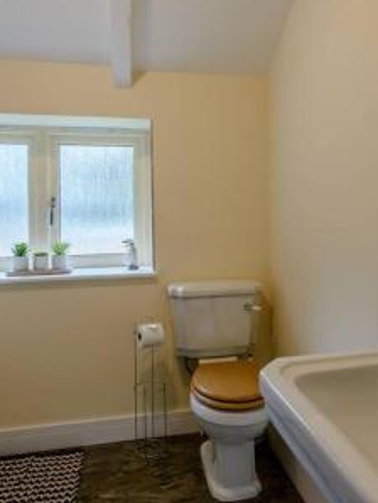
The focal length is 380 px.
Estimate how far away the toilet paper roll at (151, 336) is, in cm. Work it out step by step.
Opposite edges: (135, 335), (164, 335)
Actual size ≈ 14.5 cm
Size in pixels = 164 − 135 = 29 px
Distance from the camera = focal length × actual size / size in pixels = 380 × 14.5 / 29 = 190.0 cm
